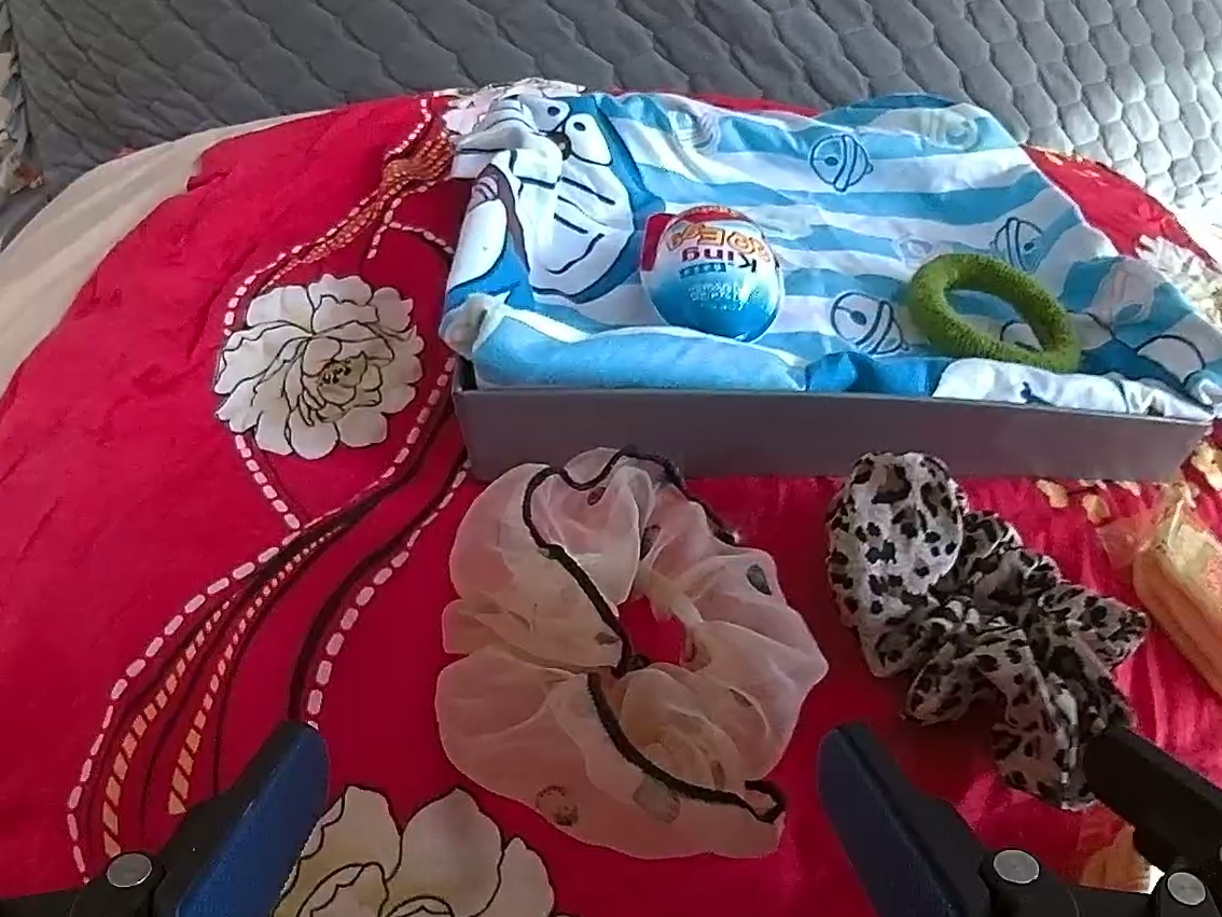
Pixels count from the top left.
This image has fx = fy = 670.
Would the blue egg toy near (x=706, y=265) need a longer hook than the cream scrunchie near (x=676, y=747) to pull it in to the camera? yes
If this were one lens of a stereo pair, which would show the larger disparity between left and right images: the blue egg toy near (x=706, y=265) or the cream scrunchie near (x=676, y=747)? the cream scrunchie
